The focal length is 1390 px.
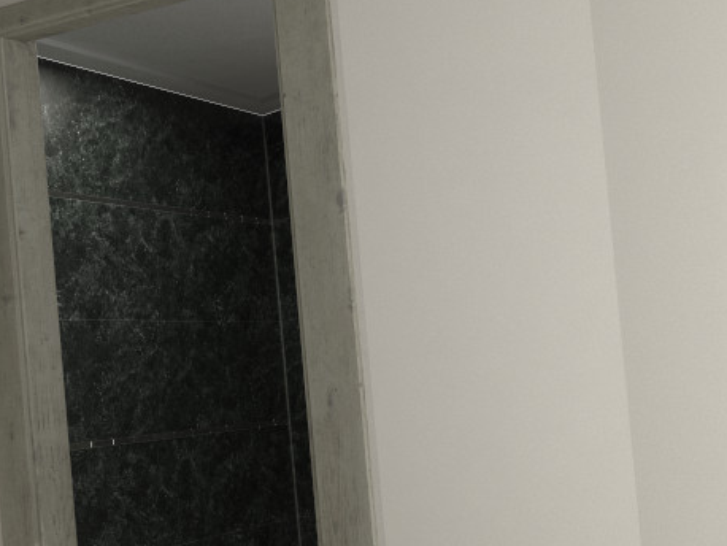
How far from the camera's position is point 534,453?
3.72 metres

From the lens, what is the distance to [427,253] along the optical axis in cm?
389

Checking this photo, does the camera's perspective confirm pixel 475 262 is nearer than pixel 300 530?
Yes

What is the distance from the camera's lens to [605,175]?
3.65 m

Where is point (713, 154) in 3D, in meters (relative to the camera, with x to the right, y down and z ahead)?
(0.88, -0.31, 3.45)

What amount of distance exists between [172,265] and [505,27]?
12.6ft

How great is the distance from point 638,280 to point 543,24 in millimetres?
742

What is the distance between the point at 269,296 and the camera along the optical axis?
8085mm

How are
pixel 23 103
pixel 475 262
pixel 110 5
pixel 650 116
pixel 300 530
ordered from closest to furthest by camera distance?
1. pixel 650 116
2. pixel 475 262
3. pixel 110 5
4. pixel 23 103
5. pixel 300 530

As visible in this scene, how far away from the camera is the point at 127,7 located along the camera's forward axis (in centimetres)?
457

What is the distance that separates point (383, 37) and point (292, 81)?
31 centimetres

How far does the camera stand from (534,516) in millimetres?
3709

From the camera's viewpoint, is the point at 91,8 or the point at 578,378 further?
the point at 91,8

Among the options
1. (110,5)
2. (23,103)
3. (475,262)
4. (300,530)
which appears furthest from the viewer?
(300,530)

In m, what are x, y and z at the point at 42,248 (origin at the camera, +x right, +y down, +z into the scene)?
(-1.02, -0.08, 4.93)

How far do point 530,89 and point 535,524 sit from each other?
1171mm

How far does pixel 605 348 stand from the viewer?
11.9 feet

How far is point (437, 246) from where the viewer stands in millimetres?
3875

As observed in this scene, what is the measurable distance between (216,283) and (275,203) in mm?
722

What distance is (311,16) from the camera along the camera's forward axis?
13.4 feet

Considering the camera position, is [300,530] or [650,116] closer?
[650,116]

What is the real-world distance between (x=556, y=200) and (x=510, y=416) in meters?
0.60

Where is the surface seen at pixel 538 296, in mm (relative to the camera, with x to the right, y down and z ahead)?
(463, 60, 3727)
